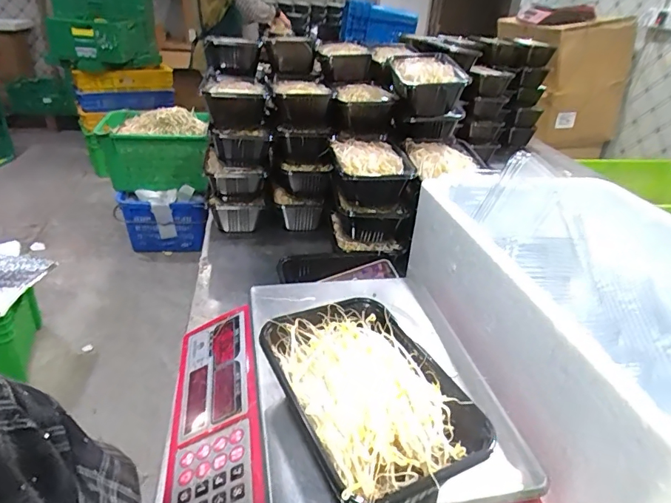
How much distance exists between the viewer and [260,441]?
39.6 cm

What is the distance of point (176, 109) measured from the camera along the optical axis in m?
2.427

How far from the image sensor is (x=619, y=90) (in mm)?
2182

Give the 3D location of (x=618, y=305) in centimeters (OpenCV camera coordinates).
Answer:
(32.1, 6.1, 52.4)

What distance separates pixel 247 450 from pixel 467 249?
1.038ft

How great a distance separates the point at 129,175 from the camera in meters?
2.324

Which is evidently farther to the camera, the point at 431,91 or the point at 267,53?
the point at 267,53

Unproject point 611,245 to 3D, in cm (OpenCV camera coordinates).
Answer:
(40.7, -0.8, 68.2)

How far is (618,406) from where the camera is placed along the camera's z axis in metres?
0.332

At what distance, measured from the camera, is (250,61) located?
974 mm

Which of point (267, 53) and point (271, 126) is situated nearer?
point (271, 126)

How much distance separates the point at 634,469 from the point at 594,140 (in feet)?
8.545

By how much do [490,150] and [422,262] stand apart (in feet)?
2.840

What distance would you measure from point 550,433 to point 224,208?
2.188 ft

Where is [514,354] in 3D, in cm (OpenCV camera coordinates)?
(18.6, 10.7, 48.0)

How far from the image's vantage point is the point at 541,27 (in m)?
2.312

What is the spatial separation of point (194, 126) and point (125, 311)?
998 mm

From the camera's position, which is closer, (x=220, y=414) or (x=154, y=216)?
(x=220, y=414)

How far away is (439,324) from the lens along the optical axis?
0.529m

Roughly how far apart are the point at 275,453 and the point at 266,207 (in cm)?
60.2

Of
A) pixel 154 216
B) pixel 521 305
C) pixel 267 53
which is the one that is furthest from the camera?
pixel 154 216

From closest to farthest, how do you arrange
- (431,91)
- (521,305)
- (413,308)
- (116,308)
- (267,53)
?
(521,305) → (413,308) → (431,91) → (267,53) → (116,308)

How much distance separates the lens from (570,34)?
2.099 meters
